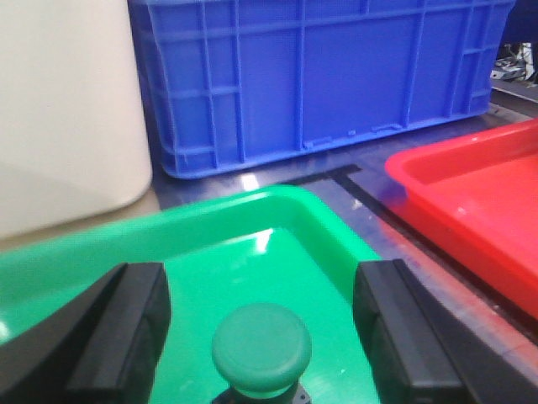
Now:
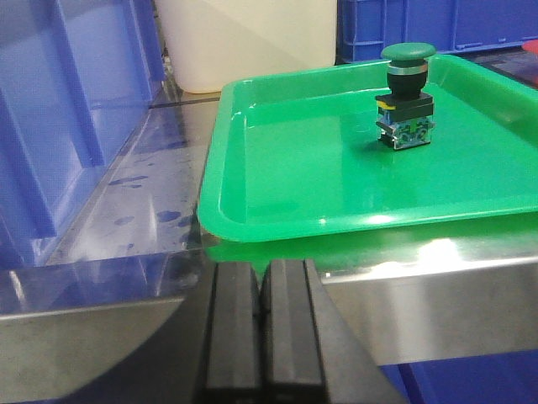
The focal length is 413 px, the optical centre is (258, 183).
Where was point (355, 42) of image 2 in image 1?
[176, 149]
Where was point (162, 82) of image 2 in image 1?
out of view
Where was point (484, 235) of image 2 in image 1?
out of view
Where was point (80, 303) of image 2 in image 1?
out of view
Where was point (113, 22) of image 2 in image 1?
out of view
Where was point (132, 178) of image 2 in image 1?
out of view
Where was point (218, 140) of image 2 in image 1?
out of view
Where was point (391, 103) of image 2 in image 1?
out of view
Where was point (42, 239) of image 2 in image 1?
out of view
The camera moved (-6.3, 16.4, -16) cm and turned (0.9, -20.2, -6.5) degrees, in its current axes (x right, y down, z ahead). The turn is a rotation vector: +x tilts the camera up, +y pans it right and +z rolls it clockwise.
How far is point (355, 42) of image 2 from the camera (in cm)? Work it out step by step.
Same point in image 1: (176, 149)
Lens distortion: small
Without the rotation = (176, 149) rotated by (-0.9, 20.2, 6.5) degrees = (327, 155)
Parallax in y = 155 − 42 = 113 px
Pixels from centre = 155 − 183 = -28 px
Depth = (focal length × move down − pixels from centre × move ahead) / parallax = (413 × 16.4 − (-28) × (-16)) / 113 = (6773.2 − 448) / 113 = 6325.2 / 113 = 56.0 cm
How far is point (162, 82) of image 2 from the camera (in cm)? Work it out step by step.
Same point in image 1: out of view, so can't triangulate
Depth ≈ 60.5 cm
